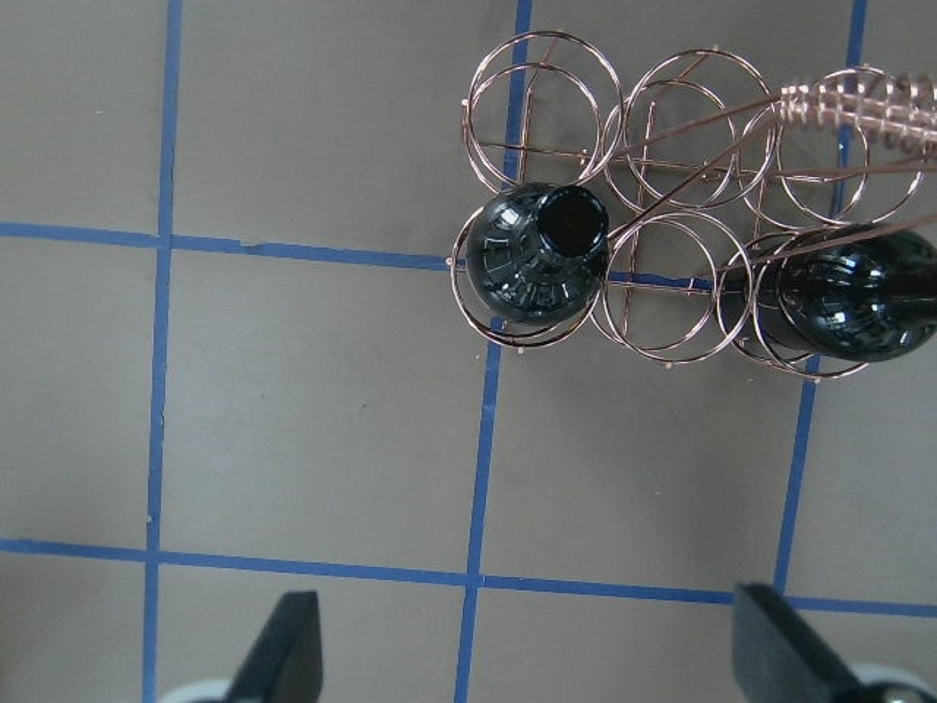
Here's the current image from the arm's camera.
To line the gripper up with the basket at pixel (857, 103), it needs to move 8.7 centimetres right.
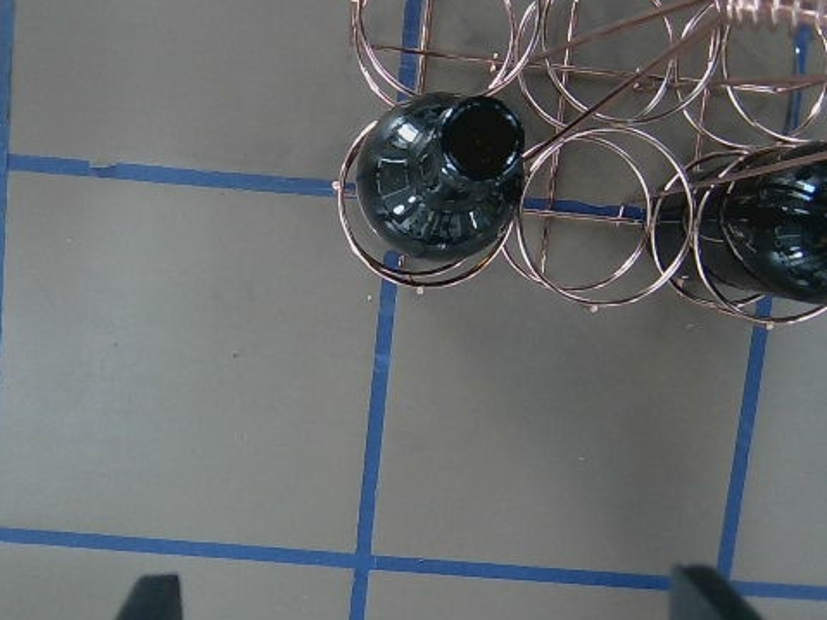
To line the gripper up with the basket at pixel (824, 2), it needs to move 9.0 centimetres right.
